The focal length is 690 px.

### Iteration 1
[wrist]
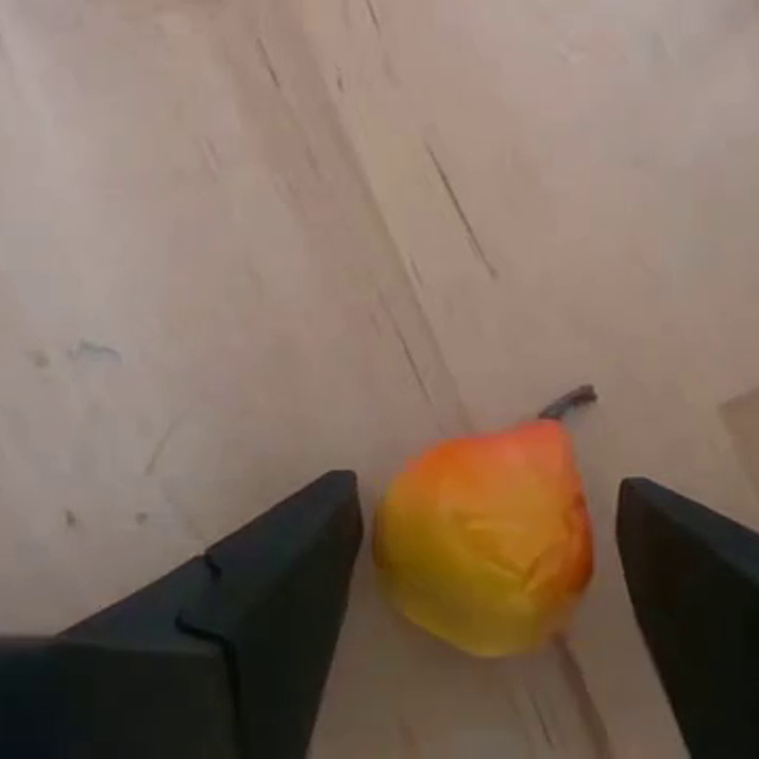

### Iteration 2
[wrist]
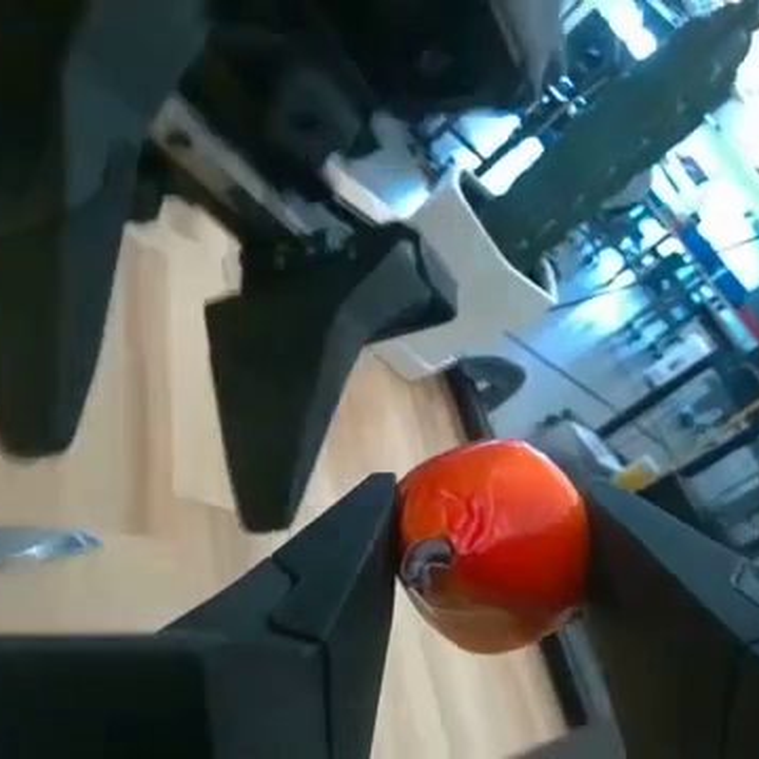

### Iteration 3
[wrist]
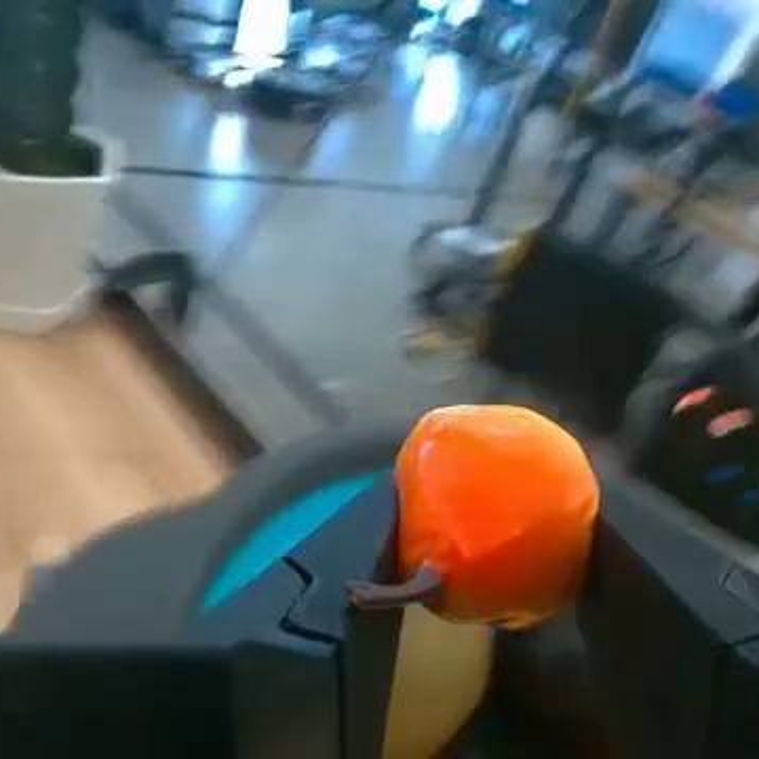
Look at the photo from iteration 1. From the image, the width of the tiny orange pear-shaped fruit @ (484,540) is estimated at 3.0 cm.
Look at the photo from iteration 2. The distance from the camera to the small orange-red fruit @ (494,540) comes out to 8.7 cm.
